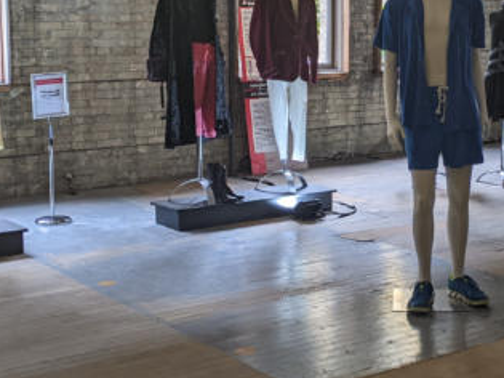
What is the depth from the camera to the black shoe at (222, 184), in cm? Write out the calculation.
Edges: (208, 163), (233, 203)
True size parallel to the image plane: about 34.5 cm
Size in the image = sqrt((233 - 208)^2 + (203 - 163)^2) = 47 px
Focal length: about 890 px
Depth = focal length * true size / size in the image = 890 * 34.5 / 47 = 653.3 cm
